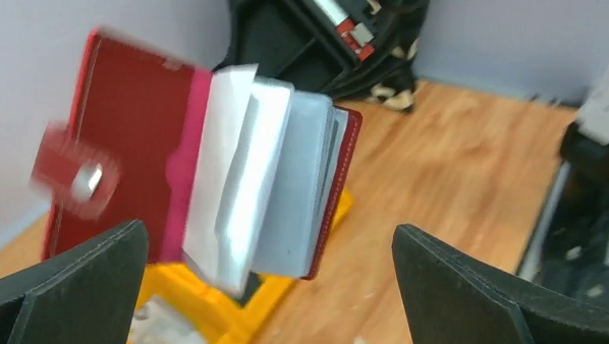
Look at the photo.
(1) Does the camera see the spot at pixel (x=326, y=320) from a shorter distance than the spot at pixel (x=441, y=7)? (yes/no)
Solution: Yes.
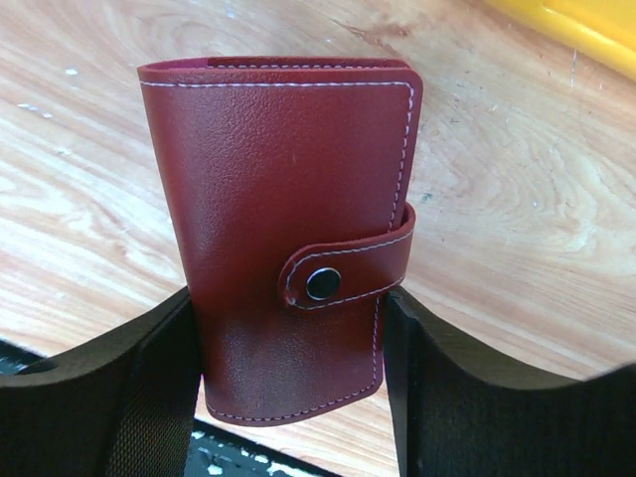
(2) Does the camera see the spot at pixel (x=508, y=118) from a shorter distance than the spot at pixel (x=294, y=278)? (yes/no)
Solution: No.
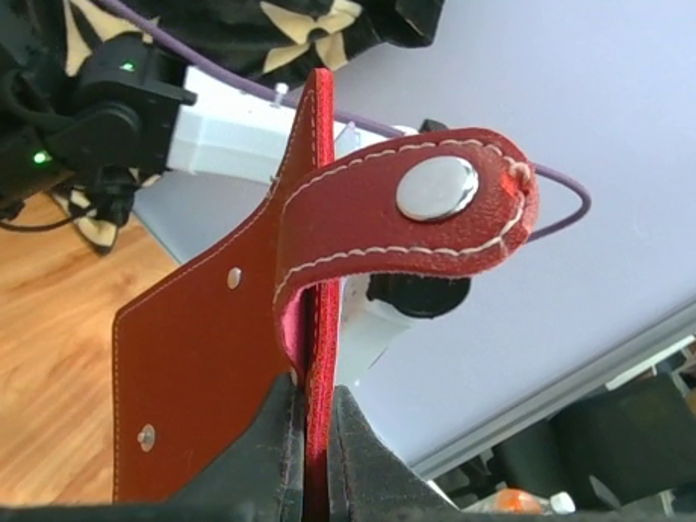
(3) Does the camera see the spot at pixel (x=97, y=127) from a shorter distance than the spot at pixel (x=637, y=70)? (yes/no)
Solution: Yes.
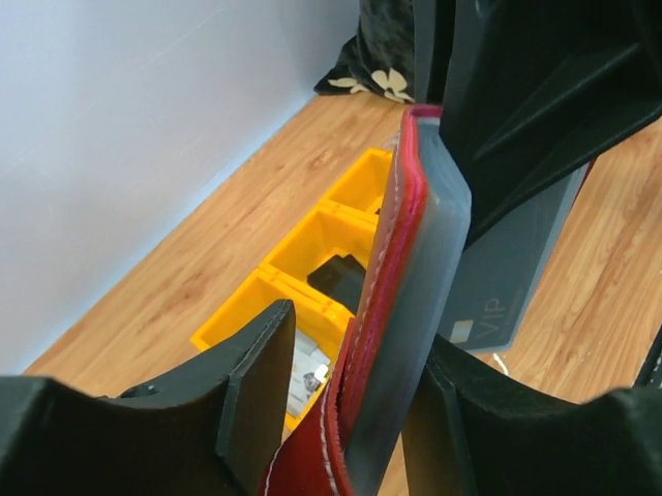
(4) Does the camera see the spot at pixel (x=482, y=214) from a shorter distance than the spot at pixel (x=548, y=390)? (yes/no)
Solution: Yes.
